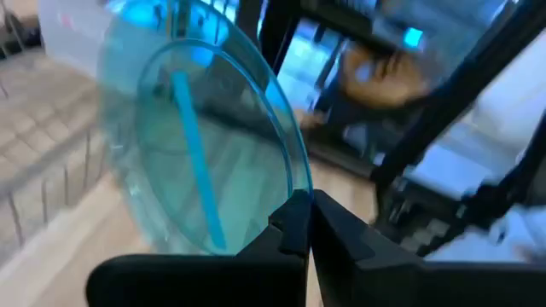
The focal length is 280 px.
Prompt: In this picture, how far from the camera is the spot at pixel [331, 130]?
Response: I'd say 67.1 cm.

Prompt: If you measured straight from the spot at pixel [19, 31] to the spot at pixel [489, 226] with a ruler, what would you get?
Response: Best guess: 102.9 cm.

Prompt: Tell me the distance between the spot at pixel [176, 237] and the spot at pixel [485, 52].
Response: About 49.8 cm.

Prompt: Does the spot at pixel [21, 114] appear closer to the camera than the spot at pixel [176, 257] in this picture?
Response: no

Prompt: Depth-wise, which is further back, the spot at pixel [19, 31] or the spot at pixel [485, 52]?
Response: That would be the spot at pixel [19, 31].

